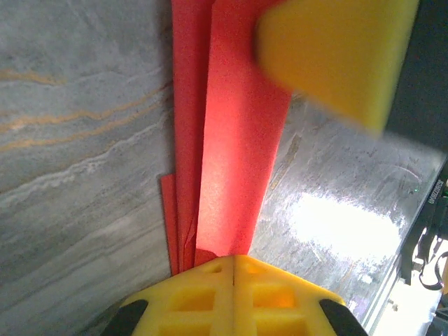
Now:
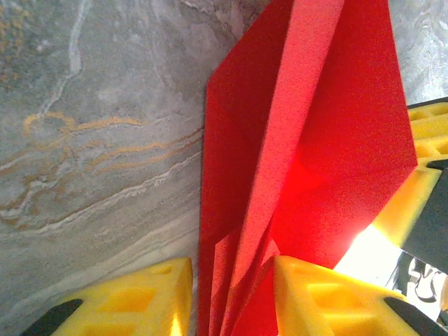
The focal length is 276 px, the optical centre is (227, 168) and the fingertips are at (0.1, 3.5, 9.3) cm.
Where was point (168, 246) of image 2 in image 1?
[118, 252]
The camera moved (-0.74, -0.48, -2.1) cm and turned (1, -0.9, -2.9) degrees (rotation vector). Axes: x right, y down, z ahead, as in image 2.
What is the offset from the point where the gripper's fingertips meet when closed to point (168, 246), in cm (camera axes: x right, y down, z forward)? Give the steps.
Match in image 1: (118, 252)
Lens distortion: small
Without the rotation = (118, 252) rotated by (-1, 0.9, 2.9) degrees = (118, 251)
Shift in x = 118 − 168 = -50 px
Pixels from centre = 118 − 227 = -109 px
Depth = (focal length × move right − pixels from centre × move ahead) ÷ shift = (276 × (-0.74) − (-109) × (-2.1)) ÷ (-50) = (-204.24 − 228.9) ÷ (-50) = -433.14 ÷ (-50) = 8.7 cm
Right of the camera = (x − centre x) × depth ÷ focal length = (168 − 227) × 8.7 ÷ 276 = -1.9 cm
Down from the camera = (y − centre y) × depth ÷ focal length = (246 − 168) × 8.7 ÷ 276 = 2.5 cm
From the fingertips = (right, down, depth) − fingertips = (-1.9, 2.5, 8.7) − (0.1, 3.5, 9.3) = (-2.0, -1.0, -0.6) cm
Between the fingers? maybe
